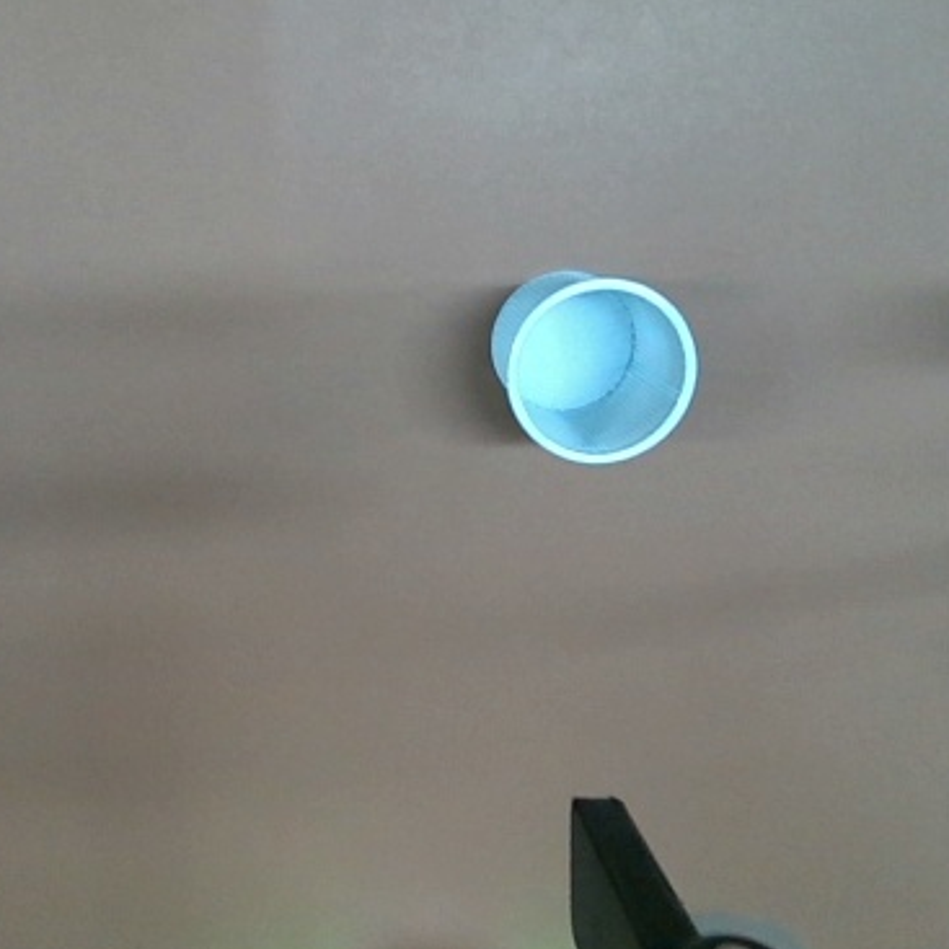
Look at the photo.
> how far till the fingertips are even with the blue cup
(in centimeters) Just the number.
41.2
> sideways offset the blue cup vs gripper
(in centimeters) Just the number. Count right as positive.
15.5
